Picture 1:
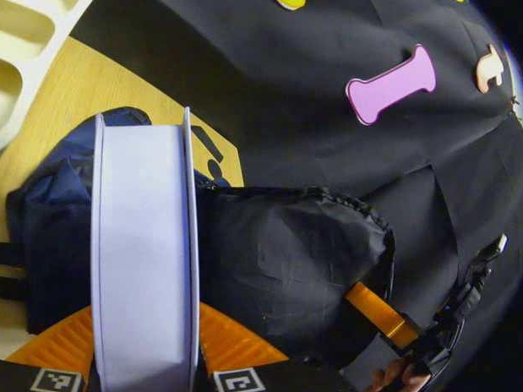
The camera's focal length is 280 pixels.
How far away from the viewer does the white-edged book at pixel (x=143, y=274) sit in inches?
approx. 3.6 inches

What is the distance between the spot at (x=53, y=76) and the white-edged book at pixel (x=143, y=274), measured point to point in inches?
approx. 14.8 inches

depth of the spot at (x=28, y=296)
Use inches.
approx. 6.2 inches

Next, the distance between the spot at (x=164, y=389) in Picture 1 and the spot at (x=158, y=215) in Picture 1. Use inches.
approx. 3.4 inches

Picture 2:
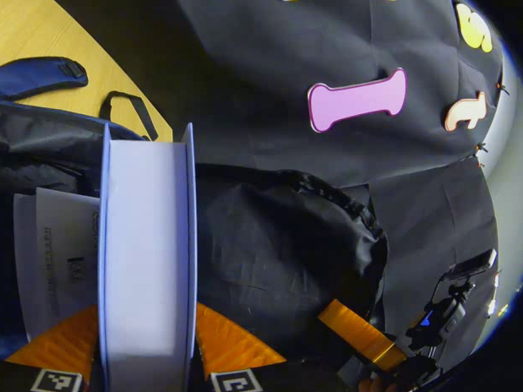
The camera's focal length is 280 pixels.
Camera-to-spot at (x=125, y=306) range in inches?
approx. 3.5 inches

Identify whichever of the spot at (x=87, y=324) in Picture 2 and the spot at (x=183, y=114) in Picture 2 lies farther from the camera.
the spot at (x=183, y=114) in Picture 2

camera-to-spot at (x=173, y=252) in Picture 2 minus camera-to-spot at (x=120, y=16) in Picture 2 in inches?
approx. -7.7 inches

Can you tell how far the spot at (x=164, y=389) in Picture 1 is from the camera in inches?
approx. 3.2 inches

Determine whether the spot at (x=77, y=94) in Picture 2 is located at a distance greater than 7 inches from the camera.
yes

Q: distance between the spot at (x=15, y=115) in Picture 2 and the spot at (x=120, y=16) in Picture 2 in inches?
approx. 12.0 inches

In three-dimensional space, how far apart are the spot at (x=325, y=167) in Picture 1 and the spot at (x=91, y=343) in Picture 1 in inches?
approx. 29.2 inches

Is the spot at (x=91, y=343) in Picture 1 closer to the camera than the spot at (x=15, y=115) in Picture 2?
yes

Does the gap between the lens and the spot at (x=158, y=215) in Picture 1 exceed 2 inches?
yes

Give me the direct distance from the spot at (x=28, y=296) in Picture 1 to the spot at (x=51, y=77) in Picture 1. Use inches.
approx. 13.3 inches

